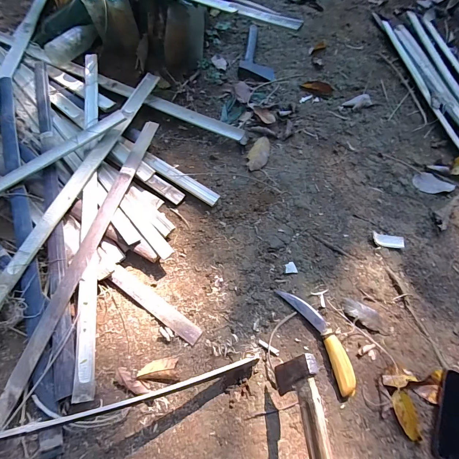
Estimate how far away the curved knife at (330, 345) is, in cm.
55.8
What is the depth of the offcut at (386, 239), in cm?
67.0
